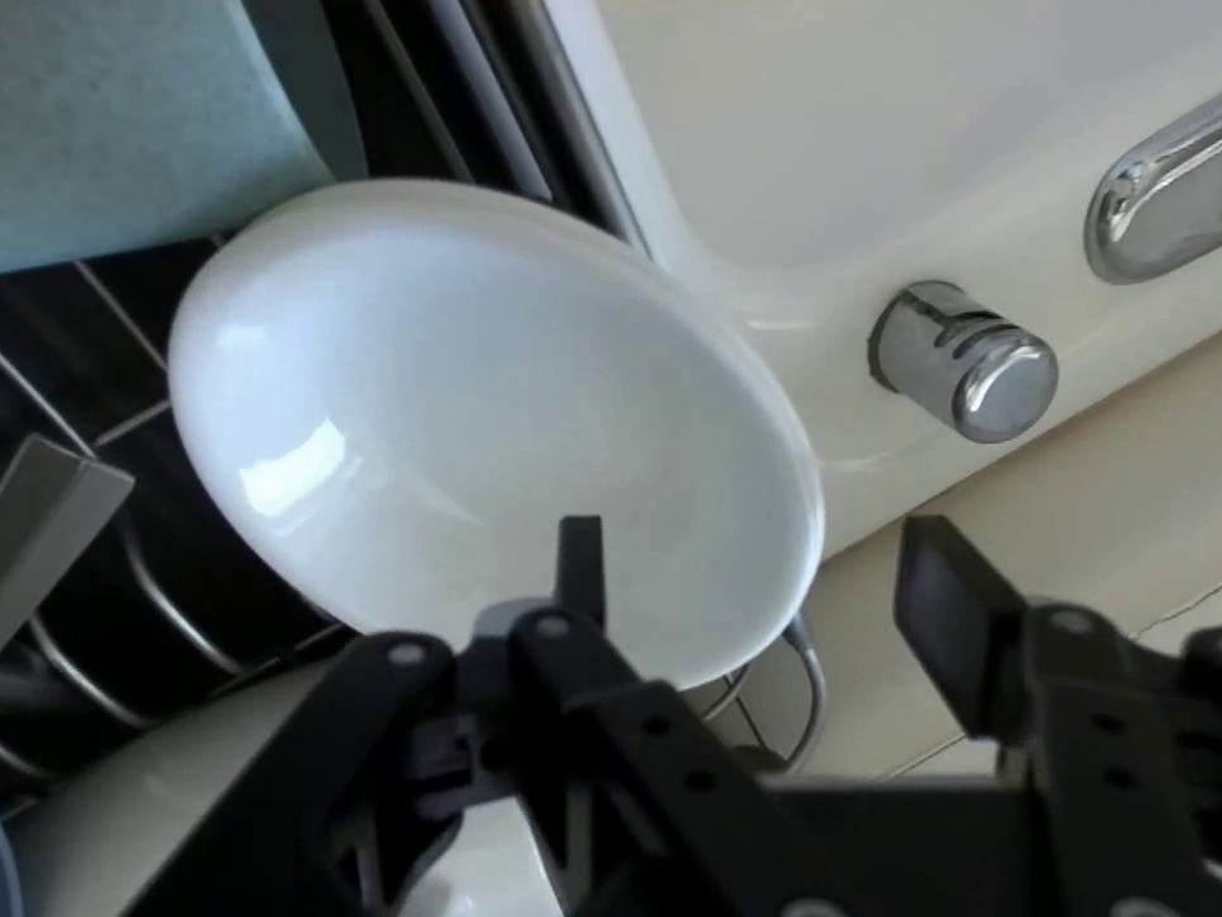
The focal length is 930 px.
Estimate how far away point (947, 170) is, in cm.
33.9
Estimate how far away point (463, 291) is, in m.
0.159
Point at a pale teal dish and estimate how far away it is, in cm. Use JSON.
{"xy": [21, 142], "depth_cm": 13.9}
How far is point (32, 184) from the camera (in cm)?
14.5
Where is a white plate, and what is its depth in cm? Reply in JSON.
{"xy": [477, 382], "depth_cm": 18.4}
